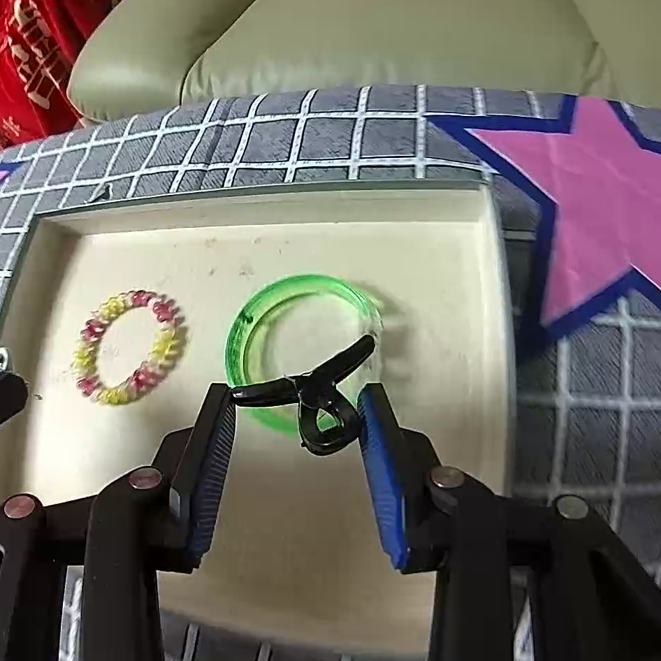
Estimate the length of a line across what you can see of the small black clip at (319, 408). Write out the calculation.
Real span ≈ 2.5 cm
Endpoints: (305, 374), (337, 452)
Span in pixels = √((337 - 305)² + (452 - 374)²) = 84 px
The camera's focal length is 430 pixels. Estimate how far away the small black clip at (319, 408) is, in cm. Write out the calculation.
Depth = focal length · real span / span in pixels = 430 · 2.5 / 84 = 12.8 cm
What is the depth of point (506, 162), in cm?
22.3
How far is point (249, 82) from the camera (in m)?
0.459
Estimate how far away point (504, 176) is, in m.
0.220
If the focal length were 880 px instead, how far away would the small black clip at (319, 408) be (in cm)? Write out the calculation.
Depth = focal length · real span / span in pixels = 880 · 2.5 / 84 = 26.2 cm
